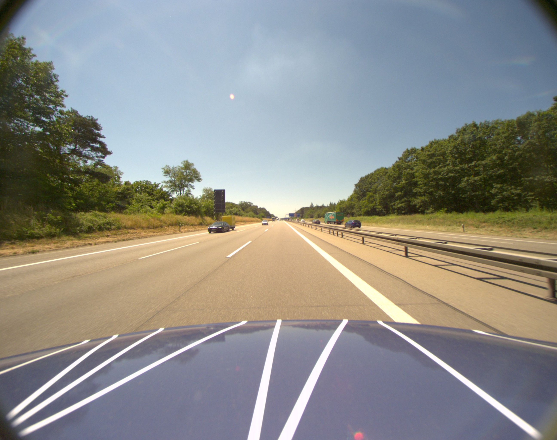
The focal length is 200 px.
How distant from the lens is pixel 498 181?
38603 millimetres

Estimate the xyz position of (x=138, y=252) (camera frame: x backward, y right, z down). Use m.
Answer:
(-10.80, -7.80, 1.69)

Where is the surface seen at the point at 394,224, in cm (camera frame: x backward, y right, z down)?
(-4368, 2562, 47)

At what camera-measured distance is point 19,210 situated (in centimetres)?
1590

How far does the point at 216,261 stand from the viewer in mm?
8111

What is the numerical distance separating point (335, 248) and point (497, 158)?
4241cm

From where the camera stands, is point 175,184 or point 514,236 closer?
point 514,236

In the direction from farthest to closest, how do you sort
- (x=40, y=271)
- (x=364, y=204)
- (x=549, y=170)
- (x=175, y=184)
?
(x=364, y=204) → (x=175, y=184) → (x=549, y=170) → (x=40, y=271)

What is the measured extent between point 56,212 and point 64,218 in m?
0.79

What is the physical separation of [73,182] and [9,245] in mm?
14045

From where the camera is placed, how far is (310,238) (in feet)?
50.7

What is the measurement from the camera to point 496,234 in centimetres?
2148

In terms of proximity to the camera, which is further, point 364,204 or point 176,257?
point 364,204

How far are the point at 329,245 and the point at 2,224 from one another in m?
19.4

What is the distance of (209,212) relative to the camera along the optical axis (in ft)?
173

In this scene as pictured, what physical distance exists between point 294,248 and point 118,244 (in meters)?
14.5

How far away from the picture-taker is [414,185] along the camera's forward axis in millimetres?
54415

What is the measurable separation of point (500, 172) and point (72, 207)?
5739 cm

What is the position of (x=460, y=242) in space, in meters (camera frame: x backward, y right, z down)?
(-13.68, 12.66, 1.44)

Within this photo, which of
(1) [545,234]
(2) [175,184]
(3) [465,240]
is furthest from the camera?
(2) [175,184]

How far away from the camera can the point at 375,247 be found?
33.9ft

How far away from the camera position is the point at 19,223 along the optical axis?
12207 millimetres
